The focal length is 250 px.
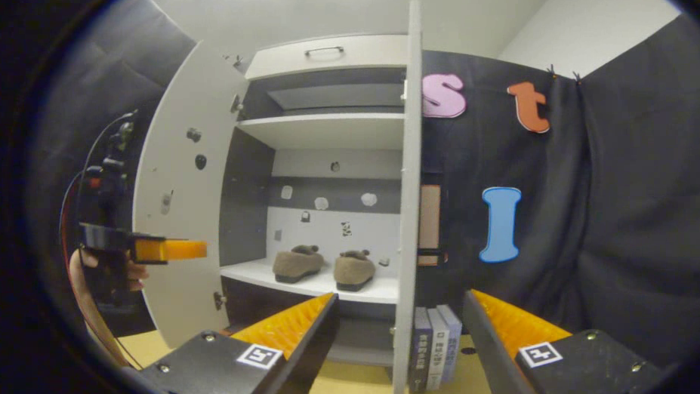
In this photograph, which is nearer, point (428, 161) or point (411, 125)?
point (411, 125)

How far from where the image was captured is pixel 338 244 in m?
0.799

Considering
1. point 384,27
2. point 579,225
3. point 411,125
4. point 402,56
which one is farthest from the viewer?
point 384,27

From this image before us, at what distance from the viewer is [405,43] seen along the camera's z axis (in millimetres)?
550

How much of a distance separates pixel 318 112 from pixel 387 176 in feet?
1.224

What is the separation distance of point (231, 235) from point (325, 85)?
0.575m

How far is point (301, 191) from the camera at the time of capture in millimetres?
846

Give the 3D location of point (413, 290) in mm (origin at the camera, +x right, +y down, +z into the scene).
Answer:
(59, 107, 219)

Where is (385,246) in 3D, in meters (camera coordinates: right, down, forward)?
(0.112, 0.183, 0.765)

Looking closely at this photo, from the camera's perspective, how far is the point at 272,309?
714mm

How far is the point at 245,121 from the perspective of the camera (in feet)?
2.077

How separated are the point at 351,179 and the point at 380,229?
0.697 feet

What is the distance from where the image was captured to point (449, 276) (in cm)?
78.9

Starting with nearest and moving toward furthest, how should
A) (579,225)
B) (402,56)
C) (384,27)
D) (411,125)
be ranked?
(411,125) → (402,56) → (579,225) → (384,27)

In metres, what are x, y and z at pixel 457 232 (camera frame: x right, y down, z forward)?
(0.380, 0.146, 0.796)

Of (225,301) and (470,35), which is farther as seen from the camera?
(470,35)

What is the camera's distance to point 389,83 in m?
0.633

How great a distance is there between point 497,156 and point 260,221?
0.910 meters

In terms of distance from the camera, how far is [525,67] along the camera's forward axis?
79.8 cm

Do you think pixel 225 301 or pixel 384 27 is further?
pixel 384 27

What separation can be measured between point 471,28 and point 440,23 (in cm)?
30.8

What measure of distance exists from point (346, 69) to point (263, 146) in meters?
0.407

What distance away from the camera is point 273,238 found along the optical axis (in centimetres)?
84.8
